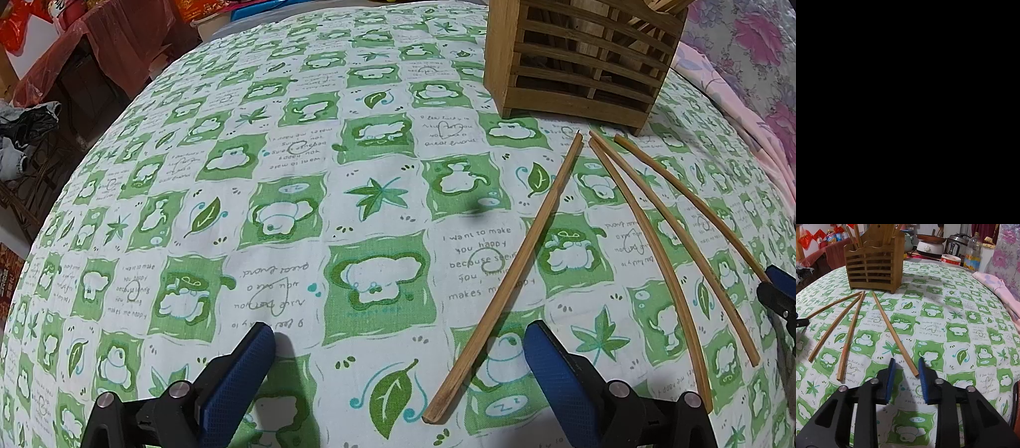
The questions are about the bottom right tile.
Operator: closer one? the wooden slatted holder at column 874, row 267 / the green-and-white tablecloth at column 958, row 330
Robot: the green-and-white tablecloth
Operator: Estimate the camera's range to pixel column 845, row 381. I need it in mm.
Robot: about 106 mm
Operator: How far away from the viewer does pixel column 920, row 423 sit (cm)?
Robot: about 8.3 cm
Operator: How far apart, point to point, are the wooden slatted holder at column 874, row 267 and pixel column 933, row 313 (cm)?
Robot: about 17.2 cm
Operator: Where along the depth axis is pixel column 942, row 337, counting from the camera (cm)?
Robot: about 15.5 cm
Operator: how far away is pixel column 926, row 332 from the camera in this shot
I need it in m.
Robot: about 0.160 m
